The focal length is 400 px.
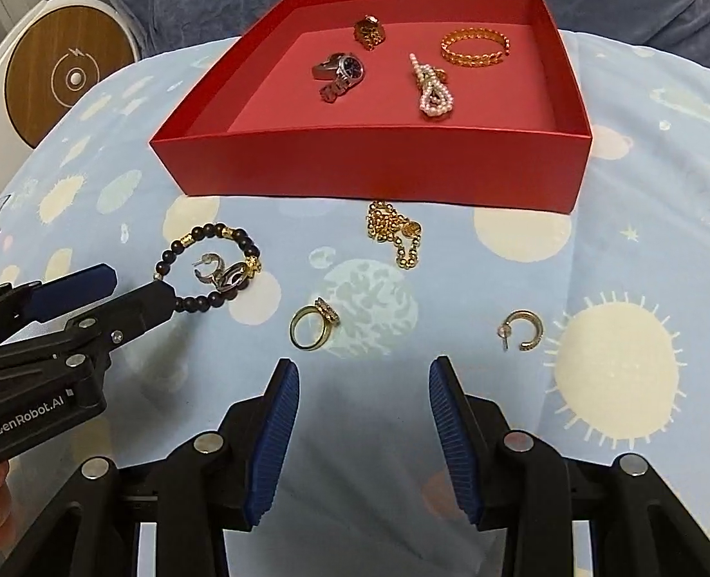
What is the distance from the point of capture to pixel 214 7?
0.793m

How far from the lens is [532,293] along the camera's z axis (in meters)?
0.164

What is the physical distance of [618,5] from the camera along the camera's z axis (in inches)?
18.34

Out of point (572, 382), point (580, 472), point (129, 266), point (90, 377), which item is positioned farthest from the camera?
point (129, 266)

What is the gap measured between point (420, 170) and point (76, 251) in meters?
0.264

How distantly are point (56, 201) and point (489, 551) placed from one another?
0.435 meters

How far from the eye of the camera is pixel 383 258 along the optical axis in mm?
191

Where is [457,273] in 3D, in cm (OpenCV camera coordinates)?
(4.7, -0.7, 17.8)

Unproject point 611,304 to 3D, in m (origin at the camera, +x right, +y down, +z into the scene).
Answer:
(0.114, 0.009, 0.151)

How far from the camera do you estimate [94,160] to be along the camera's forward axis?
1.068 ft

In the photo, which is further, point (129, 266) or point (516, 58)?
point (516, 58)

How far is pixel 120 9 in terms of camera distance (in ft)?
2.688

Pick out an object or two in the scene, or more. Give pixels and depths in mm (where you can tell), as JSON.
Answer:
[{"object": "ring", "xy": [313, 327]}, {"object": "red tray", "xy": [381, 165], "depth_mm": 184}]

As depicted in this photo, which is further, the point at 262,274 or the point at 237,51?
the point at 237,51

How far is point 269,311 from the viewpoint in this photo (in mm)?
190

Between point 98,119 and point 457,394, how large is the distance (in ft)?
1.651

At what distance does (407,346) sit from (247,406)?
0.087 metres

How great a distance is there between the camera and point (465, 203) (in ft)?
0.629
